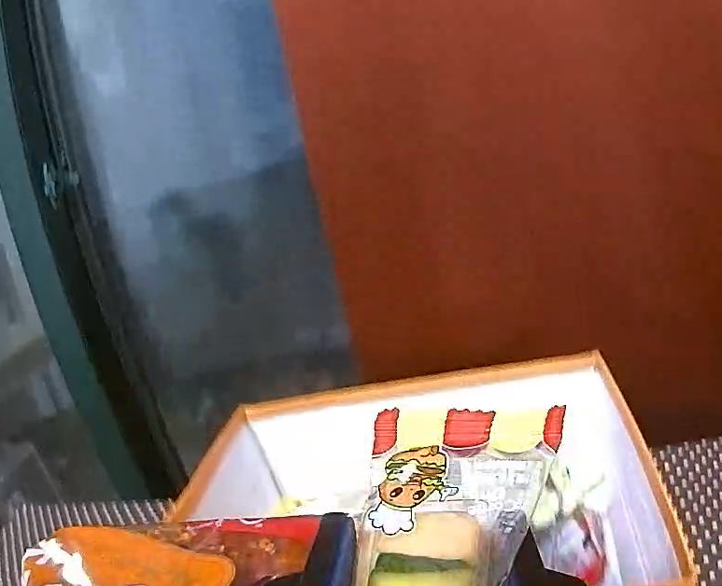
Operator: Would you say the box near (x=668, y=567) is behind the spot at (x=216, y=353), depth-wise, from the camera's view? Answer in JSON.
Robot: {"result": false}
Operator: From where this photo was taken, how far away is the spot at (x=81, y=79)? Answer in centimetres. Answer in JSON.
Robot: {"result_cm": 61.8}
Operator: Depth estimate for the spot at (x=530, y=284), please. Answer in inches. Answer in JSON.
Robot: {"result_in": 16.0}
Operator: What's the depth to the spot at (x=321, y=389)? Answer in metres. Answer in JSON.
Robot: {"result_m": 0.690}
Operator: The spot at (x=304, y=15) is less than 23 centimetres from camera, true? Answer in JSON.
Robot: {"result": false}
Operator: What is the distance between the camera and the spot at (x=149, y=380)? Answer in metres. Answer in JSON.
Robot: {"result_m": 0.737}
